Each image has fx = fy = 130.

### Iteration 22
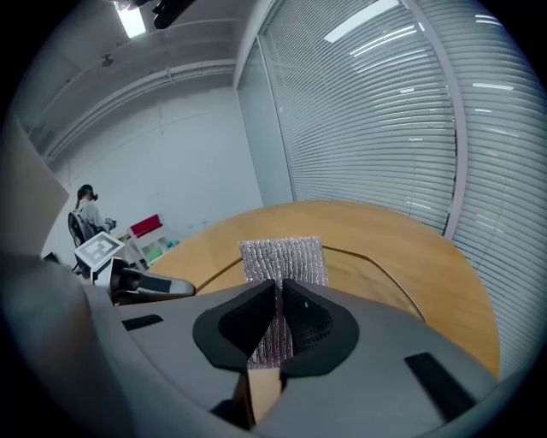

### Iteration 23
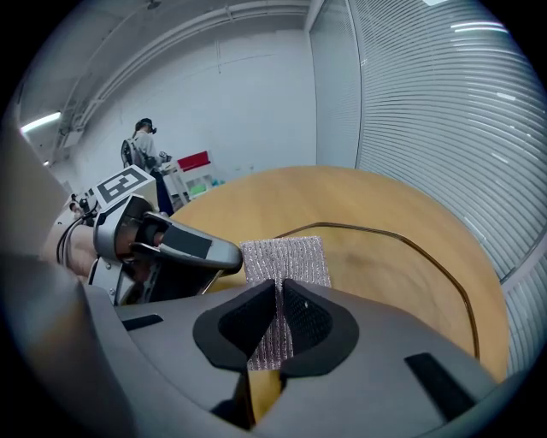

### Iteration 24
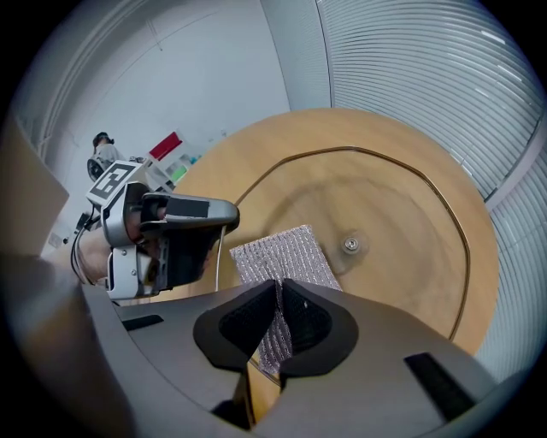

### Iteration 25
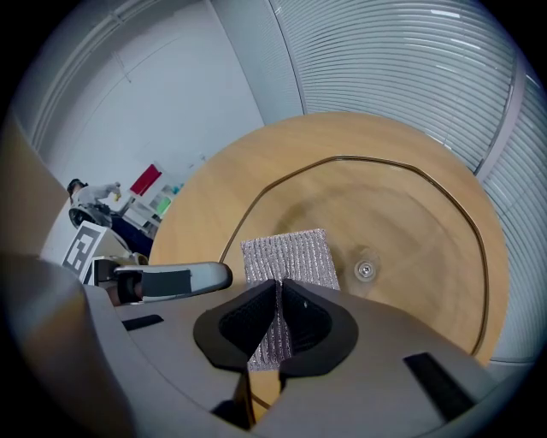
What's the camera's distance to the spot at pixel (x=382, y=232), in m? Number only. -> 0.157
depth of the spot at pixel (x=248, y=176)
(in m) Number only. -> 0.321
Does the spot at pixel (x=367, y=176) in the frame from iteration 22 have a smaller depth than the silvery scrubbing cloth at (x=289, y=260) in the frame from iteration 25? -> no
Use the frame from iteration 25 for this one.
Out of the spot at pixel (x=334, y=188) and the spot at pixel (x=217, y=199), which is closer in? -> spot at pixel (x=334, y=188)
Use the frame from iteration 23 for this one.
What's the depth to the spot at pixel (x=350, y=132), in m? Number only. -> 0.836
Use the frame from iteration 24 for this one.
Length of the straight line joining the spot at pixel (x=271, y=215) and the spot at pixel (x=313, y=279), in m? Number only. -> 0.135
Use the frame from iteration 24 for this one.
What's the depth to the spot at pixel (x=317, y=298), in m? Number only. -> 0.074
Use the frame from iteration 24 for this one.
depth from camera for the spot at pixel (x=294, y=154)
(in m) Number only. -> 0.307
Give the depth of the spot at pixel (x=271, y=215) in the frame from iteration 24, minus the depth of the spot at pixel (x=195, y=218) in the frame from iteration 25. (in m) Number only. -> -0.068
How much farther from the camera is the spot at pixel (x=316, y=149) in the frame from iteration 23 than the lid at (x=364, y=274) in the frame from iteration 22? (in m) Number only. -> 1.521
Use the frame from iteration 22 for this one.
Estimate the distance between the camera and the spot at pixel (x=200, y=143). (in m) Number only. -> 1.623
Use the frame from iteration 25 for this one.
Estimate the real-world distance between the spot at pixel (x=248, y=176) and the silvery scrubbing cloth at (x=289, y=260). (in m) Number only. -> 0.264
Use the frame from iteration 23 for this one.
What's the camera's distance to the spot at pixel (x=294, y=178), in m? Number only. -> 0.483
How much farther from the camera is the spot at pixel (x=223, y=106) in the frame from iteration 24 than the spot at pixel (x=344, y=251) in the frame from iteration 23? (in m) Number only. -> 1.169
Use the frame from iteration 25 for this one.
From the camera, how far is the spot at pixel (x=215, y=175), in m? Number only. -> 0.391
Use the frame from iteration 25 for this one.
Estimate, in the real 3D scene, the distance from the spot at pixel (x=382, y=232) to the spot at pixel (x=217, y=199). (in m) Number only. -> 0.346
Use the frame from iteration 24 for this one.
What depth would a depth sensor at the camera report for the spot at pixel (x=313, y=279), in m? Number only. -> 0.116
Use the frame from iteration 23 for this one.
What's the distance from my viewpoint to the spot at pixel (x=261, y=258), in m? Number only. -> 0.122
